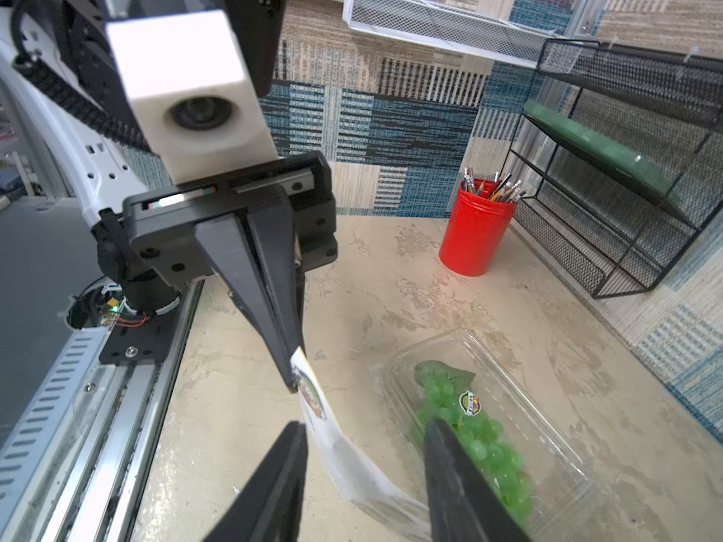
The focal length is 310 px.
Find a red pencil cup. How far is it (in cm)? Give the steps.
Position in the image: (477, 224)
Edge pixels: (449, 219), (502, 236)
Apparent size = sqrt((502 - 449)**2 + (236 - 219)**2) = 56 px
True size ~ 10.3 cm
Distance = focal length * true size / apparent size = 310 * 10.3 / 56 = 57.0 cm
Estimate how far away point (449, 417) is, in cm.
34.9
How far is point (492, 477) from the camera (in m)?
0.307
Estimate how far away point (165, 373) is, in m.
0.380
